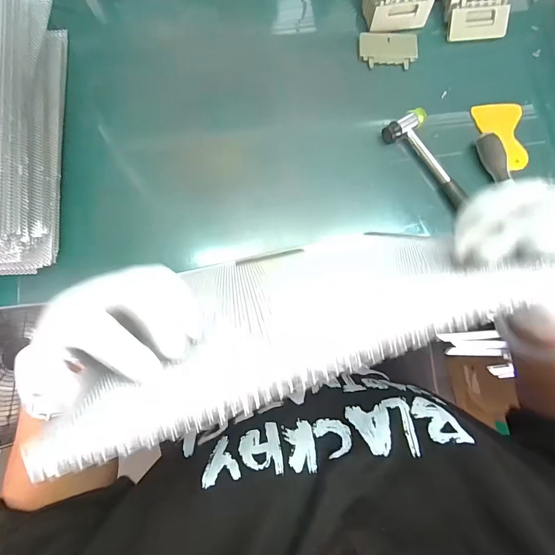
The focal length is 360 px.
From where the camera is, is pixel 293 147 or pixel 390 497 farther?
pixel 293 147

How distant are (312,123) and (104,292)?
2.089ft

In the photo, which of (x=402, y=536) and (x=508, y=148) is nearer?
(x=402, y=536)

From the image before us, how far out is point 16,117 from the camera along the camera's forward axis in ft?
1.257

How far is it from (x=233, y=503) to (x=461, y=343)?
551 millimetres

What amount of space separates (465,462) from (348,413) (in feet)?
0.272

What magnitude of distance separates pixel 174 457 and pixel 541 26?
0.788 meters

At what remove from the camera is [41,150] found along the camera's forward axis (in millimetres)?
429

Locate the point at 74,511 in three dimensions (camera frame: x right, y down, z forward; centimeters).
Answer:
(-15.2, 17.4, 26.5)

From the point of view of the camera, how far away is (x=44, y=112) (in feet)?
1.429

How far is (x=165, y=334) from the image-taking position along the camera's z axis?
19.5cm

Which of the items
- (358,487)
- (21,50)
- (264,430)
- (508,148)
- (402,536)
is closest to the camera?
(402,536)

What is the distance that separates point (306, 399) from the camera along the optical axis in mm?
312

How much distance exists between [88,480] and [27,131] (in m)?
0.396

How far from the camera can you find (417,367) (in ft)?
2.030

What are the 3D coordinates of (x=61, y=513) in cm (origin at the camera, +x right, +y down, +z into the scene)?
(-16.6, 17.9, 27.1)

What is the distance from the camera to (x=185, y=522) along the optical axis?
231 millimetres

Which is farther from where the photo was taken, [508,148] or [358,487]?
[508,148]

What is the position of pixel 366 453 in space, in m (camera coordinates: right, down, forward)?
(0.063, 0.126, 0.271)

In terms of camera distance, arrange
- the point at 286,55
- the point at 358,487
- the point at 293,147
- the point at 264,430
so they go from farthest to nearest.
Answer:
the point at 293,147 → the point at 286,55 → the point at 264,430 → the point at 358,487

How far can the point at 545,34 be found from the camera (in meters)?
0.571

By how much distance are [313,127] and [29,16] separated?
0.502 metres

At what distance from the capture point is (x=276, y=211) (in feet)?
2.609
